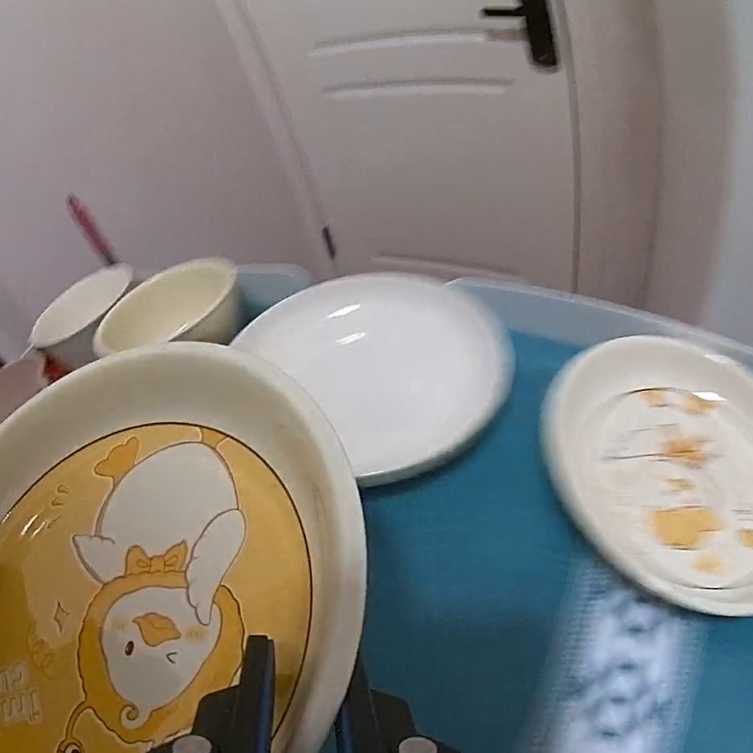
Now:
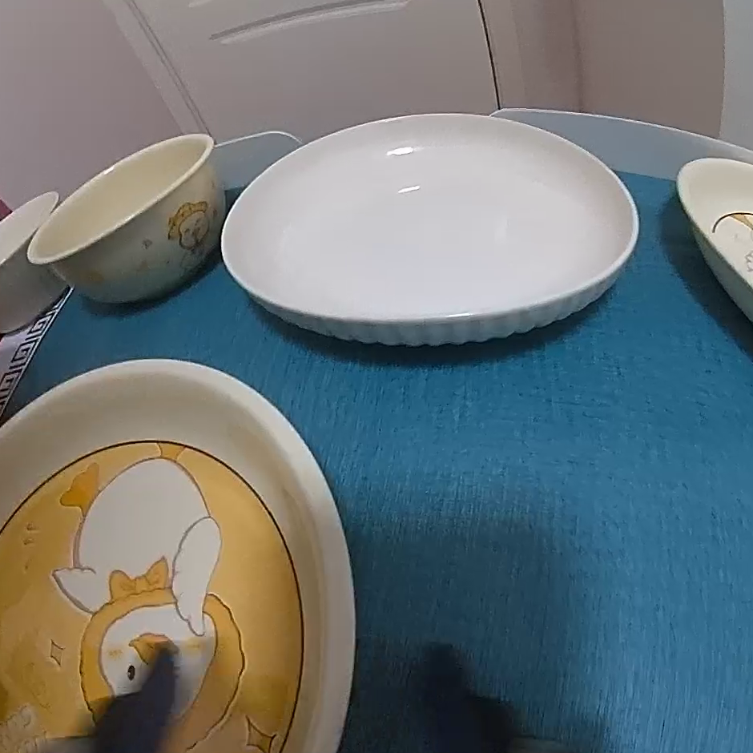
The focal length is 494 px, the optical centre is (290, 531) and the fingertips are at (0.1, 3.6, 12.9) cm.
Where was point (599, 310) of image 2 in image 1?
[450, 472]
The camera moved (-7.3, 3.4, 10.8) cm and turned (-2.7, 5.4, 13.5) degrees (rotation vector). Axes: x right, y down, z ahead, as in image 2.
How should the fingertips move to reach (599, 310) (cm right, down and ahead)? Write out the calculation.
In image 1: (450, 472)
Lens distortion: too large to triangulate
Estimated depth ≈ 14.4 cm
Right of the camera ≈ 11.5 cm
Down from the camera ≈ -8.3 cm
From the fingertips = (right, down, depth) - fingertips = (11.5, -8.3, 14.4) - (0.1, 3.6, 12.9) = (11.4, -11.9, 1.5) cm
Would the fingertips close on that exact spot? no
